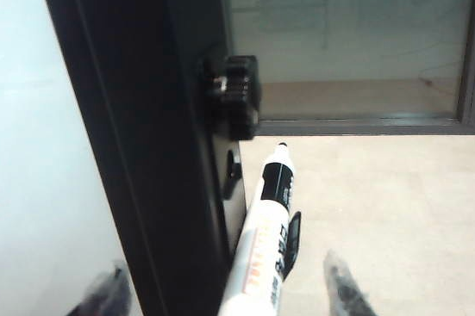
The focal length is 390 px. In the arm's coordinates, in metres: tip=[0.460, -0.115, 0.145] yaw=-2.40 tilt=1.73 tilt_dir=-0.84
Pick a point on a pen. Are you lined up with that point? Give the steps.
Pen: pixel (264, 254)
Spot straight below the gripper: (230, 294)
Gap right in the image ≈ 0.008 m
Gap up in the image ≈ 0.013 m
Image right, in the arm's axes = (cos(yaw), sin(yaw)) = (cos(-2.40), sin(-2.40)) = (-0.737, -0.675)
Image up, in the arm's axes = (-sin(yaw), cos(yaw)) = (0.675, -0.737)
Move = gap right × image right + gap up × image up = 0.008 × (-0.737, -0.675) + 0.013 × (0.675, -0.737) = (0.003, -0.015) m
Target = tip + move = (0.460, -0.115) + (0.003, -0.015) = (0.463, -0.130) m
Length of the move = √(0.003² + (-0.015)²) = 0.015 m
Lined up (within 0.02 m)? 0.015 < 0.02, so yes
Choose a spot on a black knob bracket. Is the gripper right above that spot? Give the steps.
Black knob bracket: pixel (234, 94)
Spot straight below the gripper: (230, 294)
Gap right in the image ≈ 0.004 m
Gap up in the image ≈ 0.016 m
Image right, in the arm's axes = (cos(yaw), sin(yaw)) = (cos(-2.40), sin(-2.40)) = (-0.737, -0.675)
Image up, in the arm's axes = (-sin(yaw), cos(yaw)) = (0.675, -0.737)
Move = gap right × image right + gap up × image up = 0.004 × (-0.737, -0.675) + 0.016 × (0.675, -0.737) = (0.008, -0.014) m
Target = tip + move = (0.460, -0.115) + (0.008, -0.014) = (0.468, -0.129) m
Length of the move = √(0.008² + (-0.014)²) = 0.016 m
Lined up (within 0.02 m)? 0.016 < 0.02, so yes
